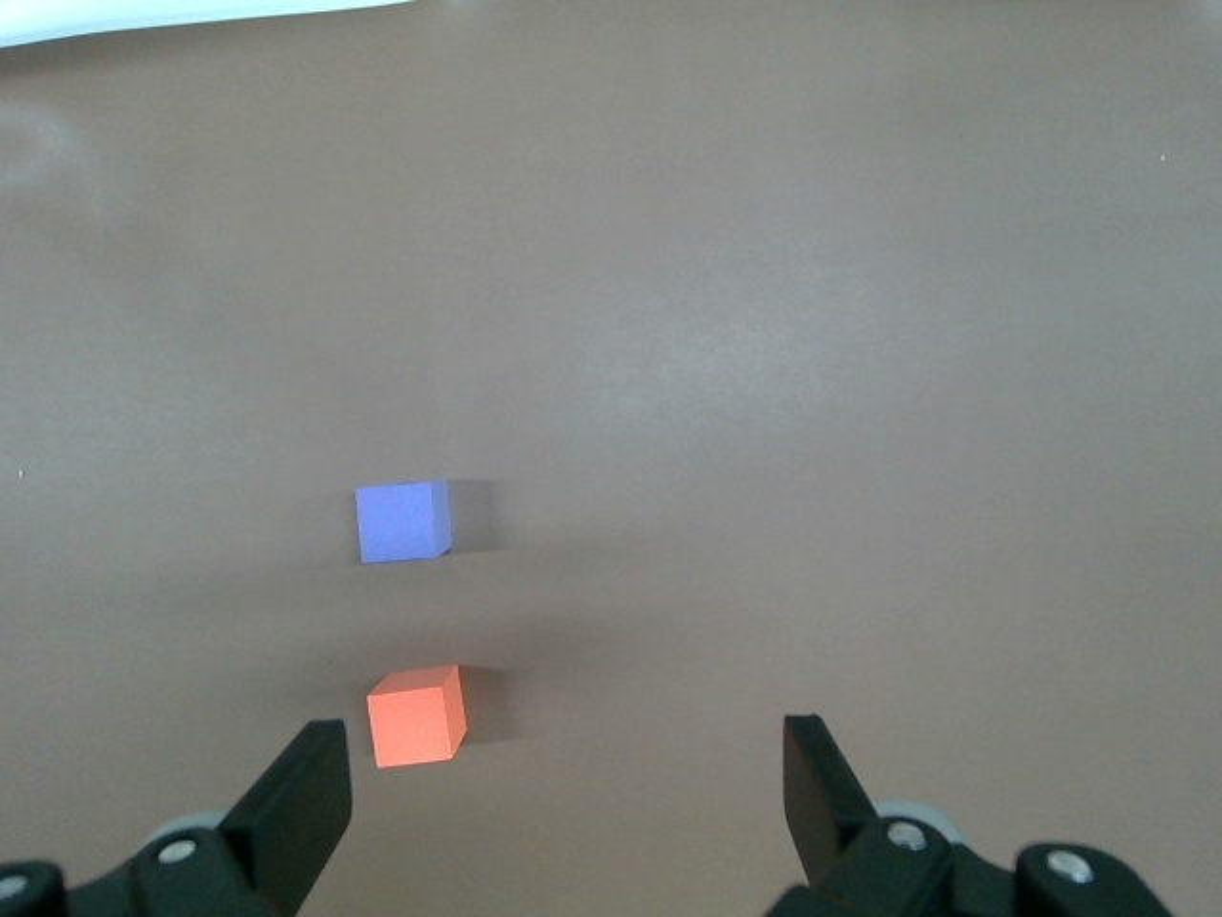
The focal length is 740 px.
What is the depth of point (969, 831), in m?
0.656
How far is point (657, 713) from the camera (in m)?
0.652
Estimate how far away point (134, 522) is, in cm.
64.1
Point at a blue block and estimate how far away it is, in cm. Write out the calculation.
Position in the image: (401, 516)
Edges: (401, 485), (406, 559)
Size in pixels = √((406 − 401)² + (559 − 485)²) = 74 px
True size ≈ 5.9 cm
Distance = focal length × true size ÷ size in pixels = 740 × 5.9 ÷ 74 = 59.0 cm
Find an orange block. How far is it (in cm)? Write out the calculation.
Position in the image: (417, 717)
Edges: (410, 670), (423, 761)
Size in pixels = √((423 − 410)² + (761 − 670)²) = 92 px
True size ≈ 7.4 cm
Distance = focal length × true size ÷ size in pixels = 740 × 7.4 ÷ 92 = 59.5 cm
